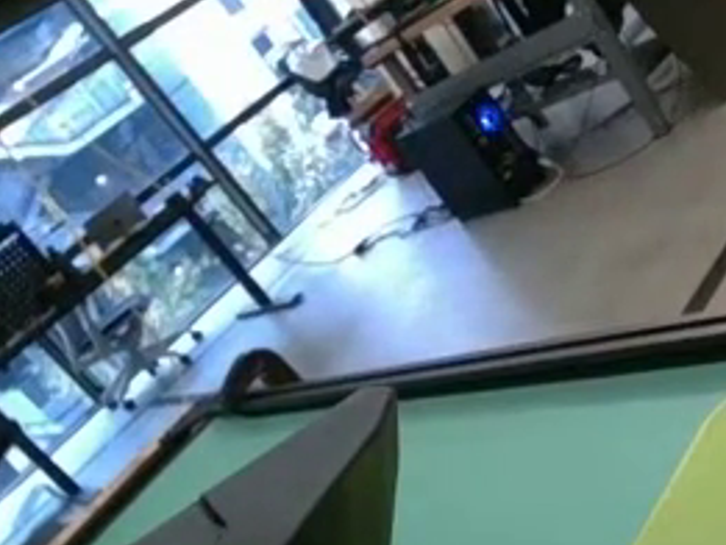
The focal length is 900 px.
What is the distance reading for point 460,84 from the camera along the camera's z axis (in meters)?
3.242

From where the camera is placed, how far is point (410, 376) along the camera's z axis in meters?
0.565

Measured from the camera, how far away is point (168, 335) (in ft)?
13.457

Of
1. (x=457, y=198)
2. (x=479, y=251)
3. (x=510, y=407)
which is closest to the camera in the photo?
(x=510, y=407)

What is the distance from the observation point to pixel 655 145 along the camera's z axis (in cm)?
276.5

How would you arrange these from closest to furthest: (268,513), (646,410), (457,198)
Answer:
(268,513) < (646,410) < (457,198)

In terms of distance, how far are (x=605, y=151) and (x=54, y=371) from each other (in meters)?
2.336

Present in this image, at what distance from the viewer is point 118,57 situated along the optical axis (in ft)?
13.892

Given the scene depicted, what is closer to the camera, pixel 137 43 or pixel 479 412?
pixel 479 412

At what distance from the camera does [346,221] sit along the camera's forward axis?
4.332 meters

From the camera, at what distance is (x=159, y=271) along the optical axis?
4.115 meters

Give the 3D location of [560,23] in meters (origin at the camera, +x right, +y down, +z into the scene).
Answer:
(0.603, -0.757, 2.696)

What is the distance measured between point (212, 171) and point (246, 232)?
1.061 ft

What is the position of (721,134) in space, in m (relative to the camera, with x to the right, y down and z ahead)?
(1.041, -0.402, 2.501)

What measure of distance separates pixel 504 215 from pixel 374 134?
45.48 inches

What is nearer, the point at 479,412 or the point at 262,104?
the point at 479,412

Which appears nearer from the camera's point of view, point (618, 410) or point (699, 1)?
point (618, 410)

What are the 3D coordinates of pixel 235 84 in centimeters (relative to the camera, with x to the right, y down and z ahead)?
(-58.1, -88.9, 444.6)

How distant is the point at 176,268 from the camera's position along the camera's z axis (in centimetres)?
414.8

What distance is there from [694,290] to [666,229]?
36.6 cm

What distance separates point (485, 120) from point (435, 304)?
861mm

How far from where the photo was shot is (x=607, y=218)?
2.574m

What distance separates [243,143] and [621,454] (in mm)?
4164
